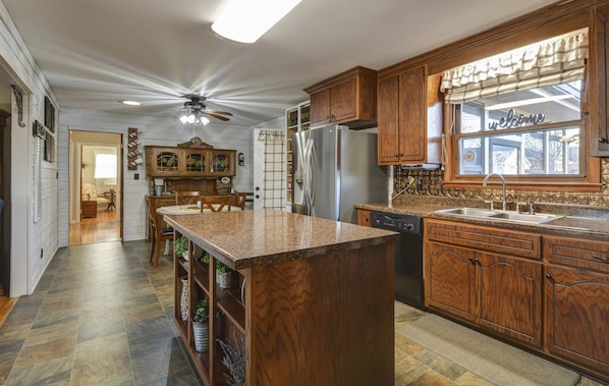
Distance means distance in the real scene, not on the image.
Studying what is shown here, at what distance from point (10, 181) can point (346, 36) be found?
3.49 m

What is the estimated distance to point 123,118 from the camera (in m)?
5.43

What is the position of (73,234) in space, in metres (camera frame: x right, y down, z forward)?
(-4.47, 0.81, 6.01)

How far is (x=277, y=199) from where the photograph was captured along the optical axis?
532 cm

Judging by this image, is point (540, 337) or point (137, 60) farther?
point (137, 60)

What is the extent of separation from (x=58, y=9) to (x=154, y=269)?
110 inches

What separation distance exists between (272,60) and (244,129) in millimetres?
3793

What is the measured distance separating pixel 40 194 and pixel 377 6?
3.81 m

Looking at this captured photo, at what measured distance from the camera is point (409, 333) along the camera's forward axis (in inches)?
92.3

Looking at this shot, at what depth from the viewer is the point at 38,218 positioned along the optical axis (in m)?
3.30

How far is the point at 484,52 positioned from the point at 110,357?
3.47m

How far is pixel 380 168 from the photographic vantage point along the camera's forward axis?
11.6 ft

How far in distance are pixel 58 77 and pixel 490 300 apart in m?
4.73

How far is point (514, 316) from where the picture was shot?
2.08 m

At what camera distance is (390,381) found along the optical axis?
5.39 feet

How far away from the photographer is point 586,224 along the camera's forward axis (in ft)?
6.28

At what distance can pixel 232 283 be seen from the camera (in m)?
1.70

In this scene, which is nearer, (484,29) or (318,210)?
(484,29)

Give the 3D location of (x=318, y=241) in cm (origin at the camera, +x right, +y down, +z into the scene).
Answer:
(6, 22, 140)

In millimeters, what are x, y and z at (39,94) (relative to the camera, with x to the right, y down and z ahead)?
(-2820, -1049, 3300)

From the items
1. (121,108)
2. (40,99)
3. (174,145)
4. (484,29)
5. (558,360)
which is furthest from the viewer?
(174,145)

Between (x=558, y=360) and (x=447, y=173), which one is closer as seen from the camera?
(x=558, y=360)

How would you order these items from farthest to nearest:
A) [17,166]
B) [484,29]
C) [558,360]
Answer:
[17,166] → [484,29] → [558,360]
